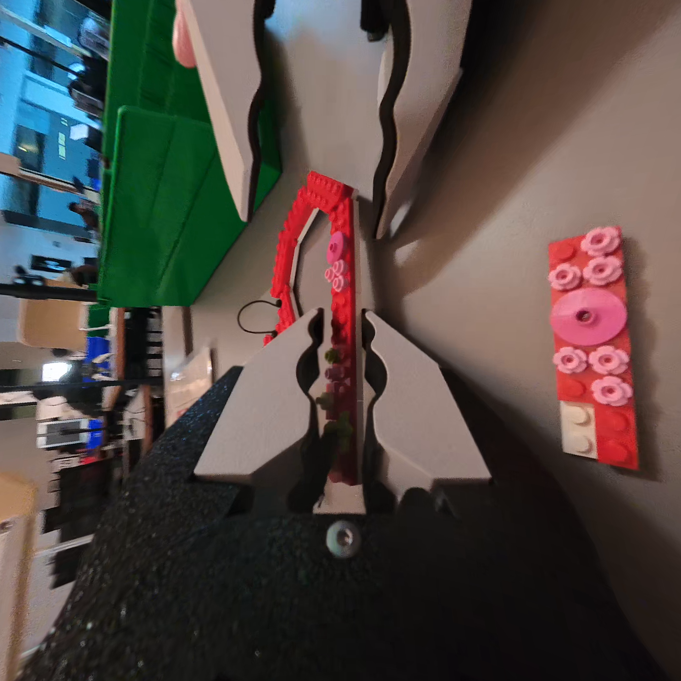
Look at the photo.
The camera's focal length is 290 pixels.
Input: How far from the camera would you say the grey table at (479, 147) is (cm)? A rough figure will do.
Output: 11 cm from the camera.
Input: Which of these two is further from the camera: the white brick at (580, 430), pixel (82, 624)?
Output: The white brick at (580, 430) is farther.
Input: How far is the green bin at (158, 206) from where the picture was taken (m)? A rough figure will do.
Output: The depth is 0.22 m.
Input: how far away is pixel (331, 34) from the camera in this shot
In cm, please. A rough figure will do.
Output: About 18 cm.
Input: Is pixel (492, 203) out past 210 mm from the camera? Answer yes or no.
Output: no
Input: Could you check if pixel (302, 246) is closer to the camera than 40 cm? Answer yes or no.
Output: yes
